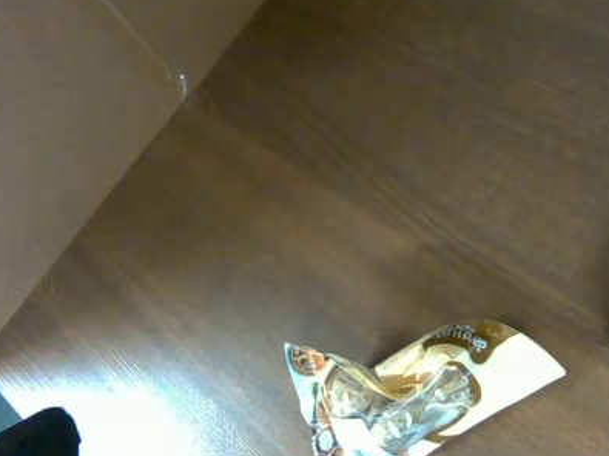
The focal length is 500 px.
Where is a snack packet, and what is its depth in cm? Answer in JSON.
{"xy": [384, 412], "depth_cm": 39.2}
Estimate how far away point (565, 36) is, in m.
0.505
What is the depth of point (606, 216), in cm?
44.2
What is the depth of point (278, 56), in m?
0.580
